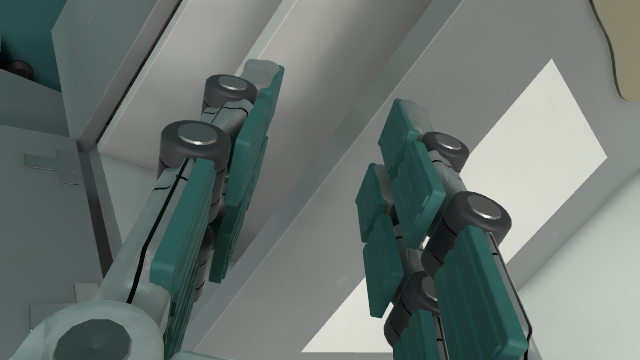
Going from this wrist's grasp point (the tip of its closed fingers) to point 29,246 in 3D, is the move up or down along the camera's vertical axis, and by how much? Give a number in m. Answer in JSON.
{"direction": "down", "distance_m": 0.056}

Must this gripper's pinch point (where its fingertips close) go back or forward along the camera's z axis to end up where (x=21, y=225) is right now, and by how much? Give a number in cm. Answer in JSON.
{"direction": "forward", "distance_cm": 19.1}

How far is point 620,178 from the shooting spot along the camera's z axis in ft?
1.55

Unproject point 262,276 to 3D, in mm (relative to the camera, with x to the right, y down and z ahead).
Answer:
(-35, 59, 264)

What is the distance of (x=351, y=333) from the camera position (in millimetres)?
370

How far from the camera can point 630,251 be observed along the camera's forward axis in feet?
1.54

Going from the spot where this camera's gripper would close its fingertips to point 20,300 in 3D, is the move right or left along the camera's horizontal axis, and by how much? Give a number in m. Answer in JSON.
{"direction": "left", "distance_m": 0.199}

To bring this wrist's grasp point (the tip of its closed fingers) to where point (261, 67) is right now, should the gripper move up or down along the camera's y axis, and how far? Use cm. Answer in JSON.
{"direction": "up", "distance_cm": 3.1}

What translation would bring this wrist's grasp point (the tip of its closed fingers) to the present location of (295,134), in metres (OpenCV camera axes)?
(-0.024, -0.038, 0.262)

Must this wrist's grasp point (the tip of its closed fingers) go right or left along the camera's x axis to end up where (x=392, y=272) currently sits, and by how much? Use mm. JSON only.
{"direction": "right", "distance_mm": 19}

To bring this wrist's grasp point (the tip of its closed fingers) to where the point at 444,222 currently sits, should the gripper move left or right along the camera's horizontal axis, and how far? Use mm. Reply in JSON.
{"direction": "right", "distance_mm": 29}

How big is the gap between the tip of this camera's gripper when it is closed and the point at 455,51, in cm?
12.8

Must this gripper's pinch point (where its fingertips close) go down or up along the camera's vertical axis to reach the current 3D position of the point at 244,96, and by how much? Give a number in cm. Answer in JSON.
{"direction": "up", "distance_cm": 1.8}

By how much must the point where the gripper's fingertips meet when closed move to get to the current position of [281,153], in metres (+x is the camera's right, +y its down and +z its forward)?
(-0.038, -0.020, 0.267)

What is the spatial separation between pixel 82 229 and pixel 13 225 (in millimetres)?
49

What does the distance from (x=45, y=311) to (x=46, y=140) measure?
23.2 cm

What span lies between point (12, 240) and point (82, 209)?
7.0cm

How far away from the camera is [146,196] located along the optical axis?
474 mm

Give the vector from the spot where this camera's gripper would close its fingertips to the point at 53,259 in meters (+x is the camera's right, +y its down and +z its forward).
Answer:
(-0.203, 0.066, 0.178)

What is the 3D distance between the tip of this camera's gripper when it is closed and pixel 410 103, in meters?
0.04
